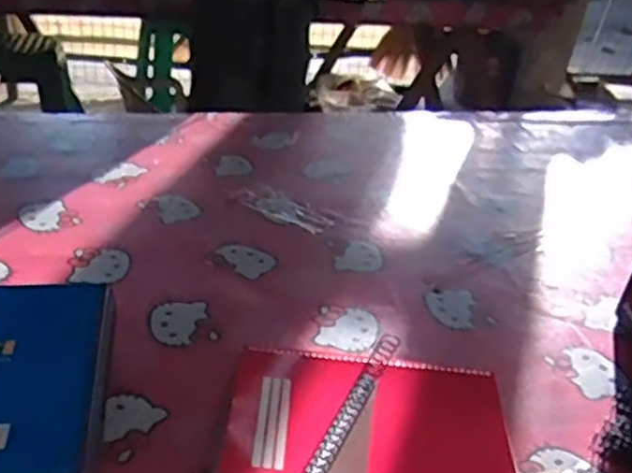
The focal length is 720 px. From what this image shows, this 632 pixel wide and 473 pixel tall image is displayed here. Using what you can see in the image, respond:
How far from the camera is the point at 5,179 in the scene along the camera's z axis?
38.96 inches

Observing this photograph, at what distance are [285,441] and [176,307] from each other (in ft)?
0.796

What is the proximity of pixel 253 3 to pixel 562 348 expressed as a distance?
132.8 cm

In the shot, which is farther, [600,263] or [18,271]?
[600,263]

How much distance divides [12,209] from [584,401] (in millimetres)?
727

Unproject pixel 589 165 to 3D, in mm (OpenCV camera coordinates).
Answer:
(454, -115, 1258)

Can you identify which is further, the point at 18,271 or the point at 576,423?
the point at 18,271

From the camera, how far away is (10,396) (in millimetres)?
570

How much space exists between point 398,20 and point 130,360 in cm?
167.3

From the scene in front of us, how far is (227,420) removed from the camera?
642 millimetres

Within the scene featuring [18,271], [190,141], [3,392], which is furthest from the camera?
[190,141]

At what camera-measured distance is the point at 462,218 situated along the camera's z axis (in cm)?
103.4

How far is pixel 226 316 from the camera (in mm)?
782

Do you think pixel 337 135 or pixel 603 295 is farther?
pixel 337 135

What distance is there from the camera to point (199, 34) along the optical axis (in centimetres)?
195.7

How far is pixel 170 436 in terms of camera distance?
62.9cm

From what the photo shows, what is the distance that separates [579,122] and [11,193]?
1.014 m

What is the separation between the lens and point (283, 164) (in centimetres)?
111.9

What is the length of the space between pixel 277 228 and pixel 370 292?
0.588 feet

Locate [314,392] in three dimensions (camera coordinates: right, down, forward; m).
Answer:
(-0.002, 0.143, 0.653)

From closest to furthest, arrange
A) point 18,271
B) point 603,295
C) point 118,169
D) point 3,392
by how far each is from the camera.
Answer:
1. point 3,392
2. point 18,271
3. point 603,295
4. point 118,169

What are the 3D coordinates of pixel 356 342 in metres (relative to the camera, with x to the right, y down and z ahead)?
(0.043, 0.115, 0.774)

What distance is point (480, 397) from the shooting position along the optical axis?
2.226 feet
